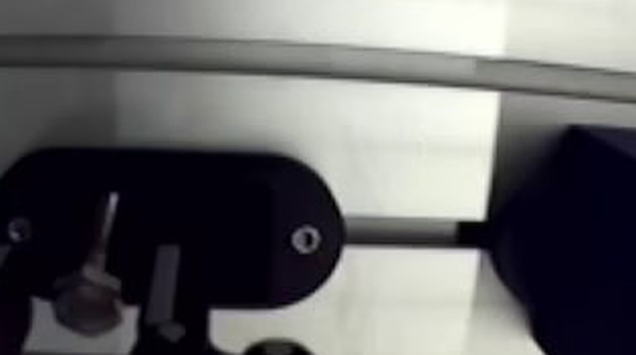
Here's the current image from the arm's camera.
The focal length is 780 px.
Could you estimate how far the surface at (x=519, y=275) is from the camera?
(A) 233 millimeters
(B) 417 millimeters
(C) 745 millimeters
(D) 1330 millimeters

(A) 233 millimeters

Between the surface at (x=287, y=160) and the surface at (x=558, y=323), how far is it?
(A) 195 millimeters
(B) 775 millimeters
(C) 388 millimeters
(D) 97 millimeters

(D) 97 millimeters

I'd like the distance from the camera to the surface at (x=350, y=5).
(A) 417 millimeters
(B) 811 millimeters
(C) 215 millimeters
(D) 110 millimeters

(C) 215 millimeters

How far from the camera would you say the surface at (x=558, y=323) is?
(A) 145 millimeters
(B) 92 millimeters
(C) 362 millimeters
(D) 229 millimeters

(D) 229 millimeters

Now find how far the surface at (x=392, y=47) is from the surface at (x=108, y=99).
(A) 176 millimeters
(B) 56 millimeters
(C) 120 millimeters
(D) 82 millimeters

(D) 82 millimeters

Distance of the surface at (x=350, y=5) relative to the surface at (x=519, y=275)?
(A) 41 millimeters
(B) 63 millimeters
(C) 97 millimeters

(C) 97 millimeters

